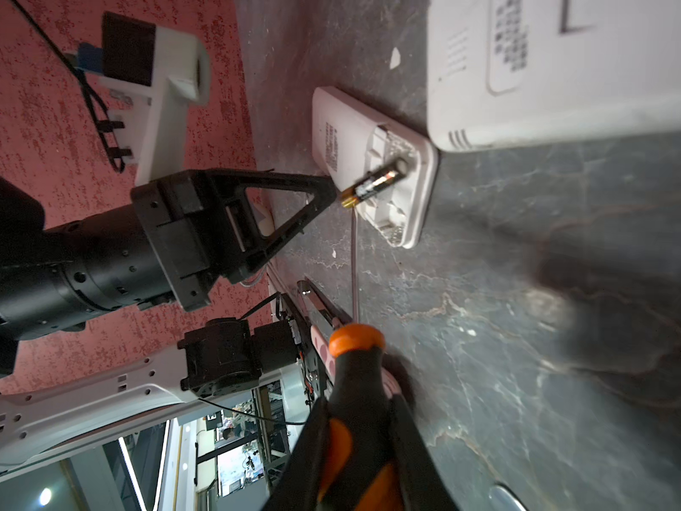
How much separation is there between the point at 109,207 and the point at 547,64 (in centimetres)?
70.8

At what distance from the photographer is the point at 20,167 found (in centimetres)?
51.3

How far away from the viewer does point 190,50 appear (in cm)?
15.9

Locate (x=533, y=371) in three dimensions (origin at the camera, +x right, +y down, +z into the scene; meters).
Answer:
(0.069, 0.039, 0.100)

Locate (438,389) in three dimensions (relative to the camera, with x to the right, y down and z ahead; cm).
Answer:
(5.3, 6.8, 15.5)

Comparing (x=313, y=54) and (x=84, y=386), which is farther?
(x=84, y=386)

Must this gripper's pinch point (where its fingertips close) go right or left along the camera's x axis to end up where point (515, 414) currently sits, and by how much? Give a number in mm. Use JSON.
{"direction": "right", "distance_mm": 65}

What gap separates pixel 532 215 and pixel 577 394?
0.054 m

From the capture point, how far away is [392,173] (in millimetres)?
134

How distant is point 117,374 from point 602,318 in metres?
0.444

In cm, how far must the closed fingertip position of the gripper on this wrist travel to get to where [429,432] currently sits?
10.2

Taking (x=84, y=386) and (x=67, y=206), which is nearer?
(x=84, y=386)

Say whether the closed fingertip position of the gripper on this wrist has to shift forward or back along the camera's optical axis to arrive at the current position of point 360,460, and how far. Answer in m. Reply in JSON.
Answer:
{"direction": "back", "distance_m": 0.028}

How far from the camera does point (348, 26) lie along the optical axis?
0.574ft

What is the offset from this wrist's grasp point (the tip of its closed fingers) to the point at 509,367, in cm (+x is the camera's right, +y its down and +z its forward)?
(6.2, -0.8, 1.4)

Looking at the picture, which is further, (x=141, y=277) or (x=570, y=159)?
(x=141, y=277)

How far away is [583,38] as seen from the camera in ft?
0.189

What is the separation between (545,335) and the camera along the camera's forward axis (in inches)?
3.67

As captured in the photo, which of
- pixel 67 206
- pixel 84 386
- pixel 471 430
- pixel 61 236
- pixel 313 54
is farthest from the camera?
pixel 67 206

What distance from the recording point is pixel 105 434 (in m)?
0.373

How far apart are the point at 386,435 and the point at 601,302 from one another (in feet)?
0.225

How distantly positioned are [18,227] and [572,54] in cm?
23.3

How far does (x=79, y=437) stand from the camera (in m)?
0.367

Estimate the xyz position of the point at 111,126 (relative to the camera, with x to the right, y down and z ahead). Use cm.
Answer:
(-13.2, -7.0, 17.1)

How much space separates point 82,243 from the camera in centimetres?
16.8

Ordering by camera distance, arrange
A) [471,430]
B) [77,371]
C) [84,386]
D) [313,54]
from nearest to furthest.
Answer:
[471,430] < [313,54] < [84,386] < [77,371]
